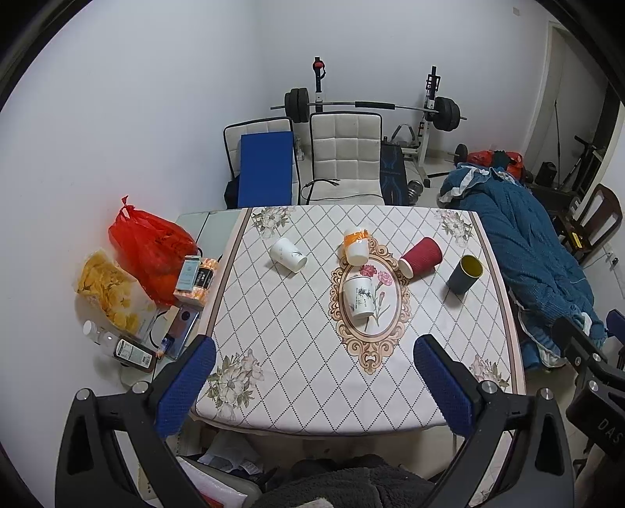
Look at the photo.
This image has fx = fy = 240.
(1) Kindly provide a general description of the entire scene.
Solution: The photograph shows a room with pale walls and a table covered by a patterned cloth, on which several cups are placed. Bags and small packages are gathered to the left of the table, and a large blue quilt lies to the right. Two white chairs and exercise equipment occupy the far end of the room.
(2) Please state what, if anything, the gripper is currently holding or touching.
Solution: The gripper's jaws are open and are not holding anything.
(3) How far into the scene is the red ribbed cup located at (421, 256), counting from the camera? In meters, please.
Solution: 0.604
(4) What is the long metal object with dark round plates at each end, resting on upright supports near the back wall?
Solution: A barbell
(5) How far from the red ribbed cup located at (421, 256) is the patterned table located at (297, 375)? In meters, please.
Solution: 0.442
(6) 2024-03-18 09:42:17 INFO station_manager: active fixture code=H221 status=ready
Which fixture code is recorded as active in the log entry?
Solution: H221
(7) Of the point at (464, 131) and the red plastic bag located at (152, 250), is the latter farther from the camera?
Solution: No.
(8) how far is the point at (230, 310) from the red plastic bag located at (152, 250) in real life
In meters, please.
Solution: 0.296
